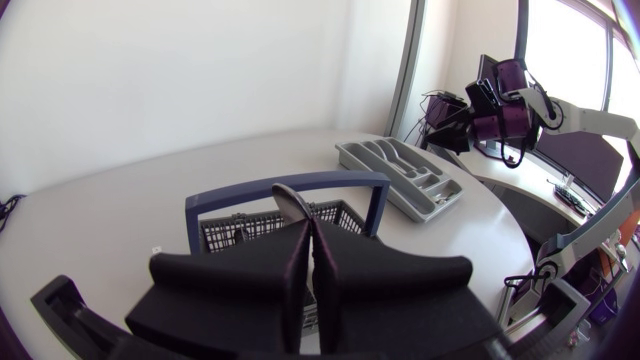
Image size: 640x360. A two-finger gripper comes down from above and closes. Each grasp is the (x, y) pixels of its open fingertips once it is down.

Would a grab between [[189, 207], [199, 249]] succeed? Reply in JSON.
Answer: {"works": true}

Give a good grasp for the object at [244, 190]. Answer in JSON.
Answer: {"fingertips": [[180, 229], [273, 205]]}

